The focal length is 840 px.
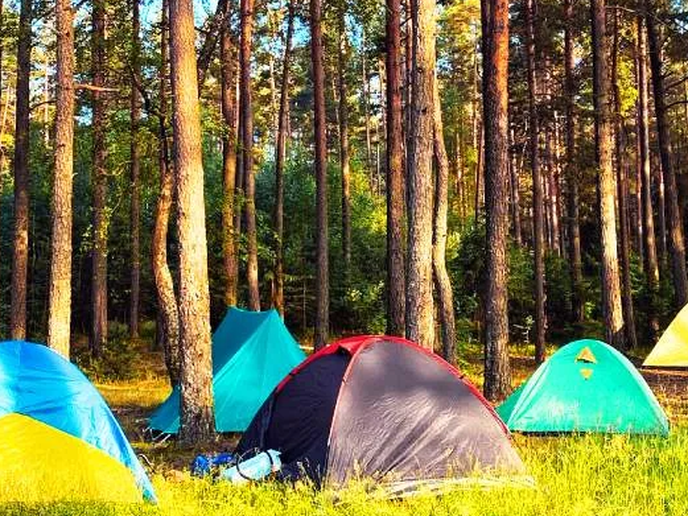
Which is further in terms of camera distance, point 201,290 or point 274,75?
point 274,75

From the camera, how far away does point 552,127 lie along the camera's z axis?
110ft

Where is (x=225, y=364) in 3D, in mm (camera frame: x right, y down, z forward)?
(-1745, 1571, 12394)

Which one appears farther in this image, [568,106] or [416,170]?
[568,106]

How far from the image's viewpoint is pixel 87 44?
15.5 metres

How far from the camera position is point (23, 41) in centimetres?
1314

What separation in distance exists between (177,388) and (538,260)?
989 cm

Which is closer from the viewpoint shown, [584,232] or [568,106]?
[568,106]

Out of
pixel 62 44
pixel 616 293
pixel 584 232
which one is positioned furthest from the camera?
pixel 584 232

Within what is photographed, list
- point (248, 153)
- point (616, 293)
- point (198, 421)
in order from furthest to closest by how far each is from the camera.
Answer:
1. point (248, 153)
2. point (616, 293)
3. point (198, 421)

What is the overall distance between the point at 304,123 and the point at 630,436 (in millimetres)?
43253

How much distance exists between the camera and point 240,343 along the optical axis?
12.7 meters

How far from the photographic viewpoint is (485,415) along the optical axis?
8.16 metres

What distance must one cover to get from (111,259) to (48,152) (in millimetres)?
12457

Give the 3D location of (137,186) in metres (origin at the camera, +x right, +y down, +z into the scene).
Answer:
(-3.79, -1.31, 15.53)

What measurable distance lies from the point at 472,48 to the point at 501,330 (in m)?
26.9

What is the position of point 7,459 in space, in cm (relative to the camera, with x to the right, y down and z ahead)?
(-286, 171, 715)

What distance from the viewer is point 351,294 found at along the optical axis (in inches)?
1140

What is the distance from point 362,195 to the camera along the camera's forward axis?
116 ft

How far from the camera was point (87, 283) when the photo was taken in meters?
29.4

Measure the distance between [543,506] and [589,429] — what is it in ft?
14.4

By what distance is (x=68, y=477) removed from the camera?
6997mm

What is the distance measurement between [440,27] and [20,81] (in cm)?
2805
